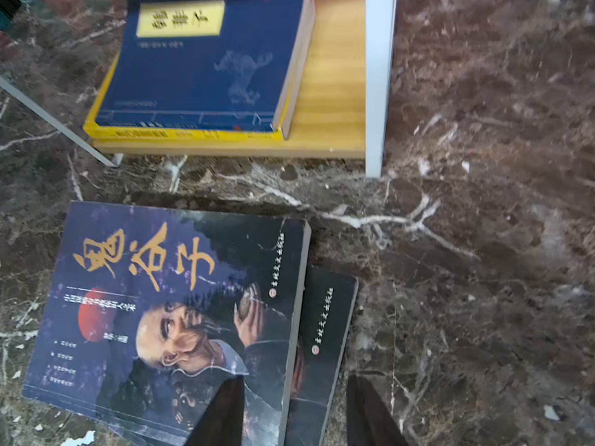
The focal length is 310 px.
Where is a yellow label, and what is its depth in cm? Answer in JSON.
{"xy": [167, 20], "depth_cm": 29.4}
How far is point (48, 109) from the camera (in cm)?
42.6
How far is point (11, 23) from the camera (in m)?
0.56
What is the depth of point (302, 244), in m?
0.21
